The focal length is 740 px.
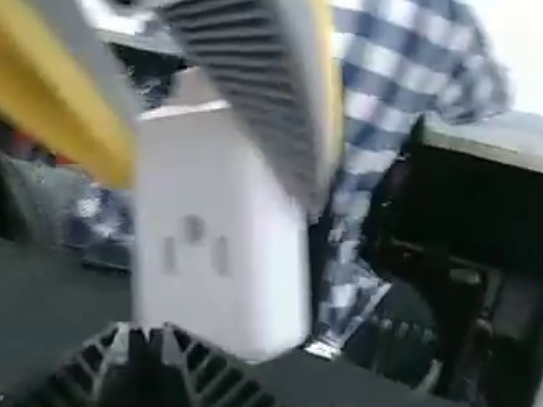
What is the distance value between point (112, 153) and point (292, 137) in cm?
4.0

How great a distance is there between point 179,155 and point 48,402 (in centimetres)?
6.2

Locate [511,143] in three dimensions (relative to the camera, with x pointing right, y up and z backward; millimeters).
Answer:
(384, 97, -1247)

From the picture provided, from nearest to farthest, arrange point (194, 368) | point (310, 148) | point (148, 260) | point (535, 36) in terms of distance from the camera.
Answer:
point (194, 368) → point (310, 148) → point (148, 260) → point (535, 36)

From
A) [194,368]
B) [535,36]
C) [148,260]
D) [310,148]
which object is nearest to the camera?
[194,368]

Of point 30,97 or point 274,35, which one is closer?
point 274,35

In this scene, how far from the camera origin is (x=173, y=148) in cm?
14.8

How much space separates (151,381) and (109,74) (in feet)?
0.206

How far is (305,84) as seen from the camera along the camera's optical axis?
125 mm

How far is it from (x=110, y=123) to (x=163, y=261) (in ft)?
0.101

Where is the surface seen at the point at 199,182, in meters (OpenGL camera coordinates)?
(-0.014, 0.004, -0.147)

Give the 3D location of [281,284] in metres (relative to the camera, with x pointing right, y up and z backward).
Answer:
(0.002, -0.016, -0.150)

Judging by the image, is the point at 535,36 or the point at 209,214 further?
the point at 535,36

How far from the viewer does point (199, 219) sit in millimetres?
149

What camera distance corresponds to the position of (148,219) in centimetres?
15.5

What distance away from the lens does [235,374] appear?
11.1 cm

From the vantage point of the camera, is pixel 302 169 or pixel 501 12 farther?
pixel 501 12

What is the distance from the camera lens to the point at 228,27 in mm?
120

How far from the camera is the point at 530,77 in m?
1.502

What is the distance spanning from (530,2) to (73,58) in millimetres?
1475

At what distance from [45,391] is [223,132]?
6.0cm

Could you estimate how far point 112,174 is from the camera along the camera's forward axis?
15.5cm

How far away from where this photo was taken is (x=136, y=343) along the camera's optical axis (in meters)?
0.122
